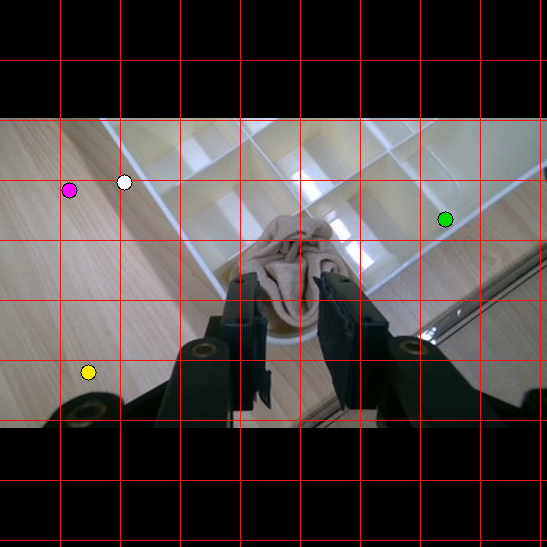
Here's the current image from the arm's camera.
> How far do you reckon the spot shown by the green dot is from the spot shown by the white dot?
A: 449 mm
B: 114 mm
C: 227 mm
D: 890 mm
C
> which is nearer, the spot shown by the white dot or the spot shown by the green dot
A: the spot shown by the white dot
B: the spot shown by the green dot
B
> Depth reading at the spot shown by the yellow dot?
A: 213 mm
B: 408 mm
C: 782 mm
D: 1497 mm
A
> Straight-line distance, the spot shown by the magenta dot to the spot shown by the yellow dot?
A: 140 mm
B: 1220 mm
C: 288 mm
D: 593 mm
A
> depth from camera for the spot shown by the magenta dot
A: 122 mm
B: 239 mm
B
